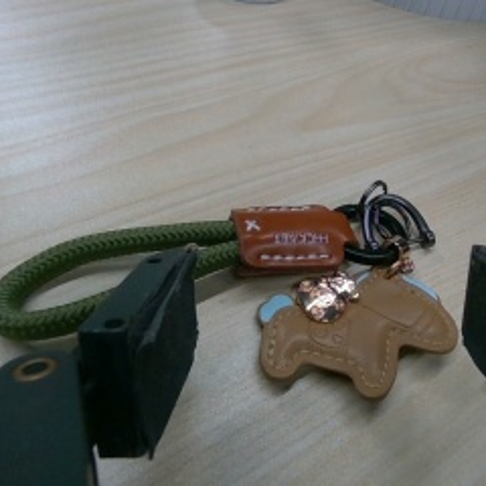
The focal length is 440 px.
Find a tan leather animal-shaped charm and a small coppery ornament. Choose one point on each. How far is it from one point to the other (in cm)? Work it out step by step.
Tan leather animal-shaped charm: pixel (397, 318), depth ≈ 12.7 cm
Small coppery ornament: pixel (322, 292), depth ≈ 13.1 cm
Offset in the image plane ≈ 2.3 cm
Depth offset = 13.1 - 12.7 = 0.4 cm
Total distance = √(offset in the image plane² + depth offset²) = √(2.3² + 0.4²) = 2.3 cm
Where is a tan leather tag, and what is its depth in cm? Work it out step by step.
Position in the image: (294, 237)
Edge pixels: (240, 241), (354, 236)
Size in pixels = √((354 - 240)² + (241 - 236)²) = 114 px
Actual size ≈ 3.7 cm
Distance = focal length · actual size / size in pixels = 440 · 3.7 / 114 = 14.3 cm
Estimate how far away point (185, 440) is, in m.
0.105
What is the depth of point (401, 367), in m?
0.126
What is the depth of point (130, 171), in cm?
15.5
